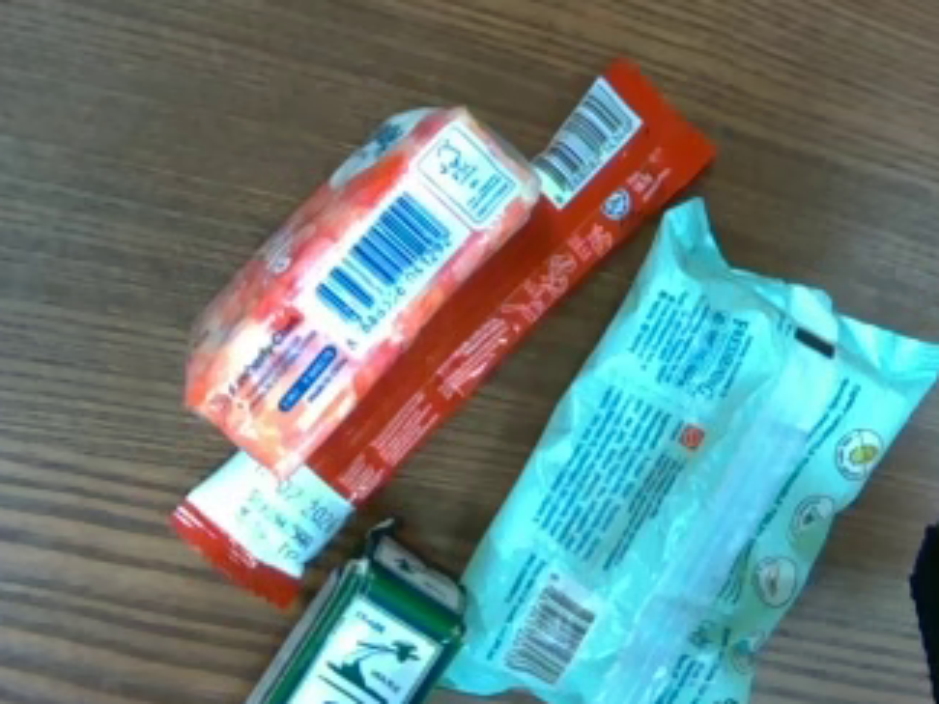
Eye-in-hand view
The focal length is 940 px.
To line the barcode strip at [407, 239] up vertically with the red packet at [624, 154] in the picture, must the barcode strip at [407, 239] slide to the left?

no

Which of the barcode strip at [407, 239] or the red packet at [624, 154] would a right-to-left scan of the image pass over second?

the barcode strip

Sorting by position in the frame with the lowest in the image listed first, which of the barcode strip at [407, 239] or the pale green packet at [740, 398] comes first?

the pale green packet

Of left or right, which half of the picture lacks the pale green packet at [740, 398]?

left

If a horizontal line swept up the image from its bottom edge, which would it touch first, the pale green packet at [740, 398] or the barcode strip at [407, 239]?

the pale green packet

